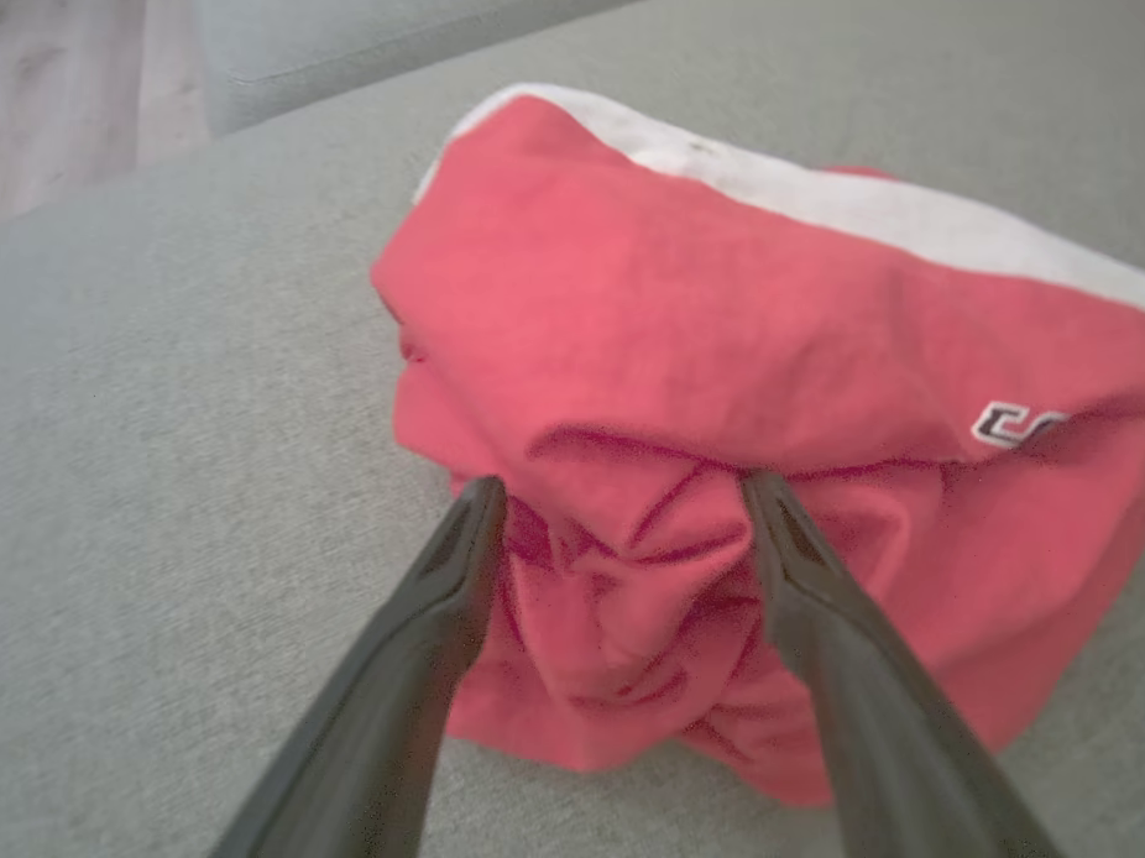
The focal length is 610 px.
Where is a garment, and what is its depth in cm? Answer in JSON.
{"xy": [769, 327], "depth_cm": 11.2}
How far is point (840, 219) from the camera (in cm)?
16.0
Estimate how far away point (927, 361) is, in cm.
12.8
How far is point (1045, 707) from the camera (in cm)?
14.0
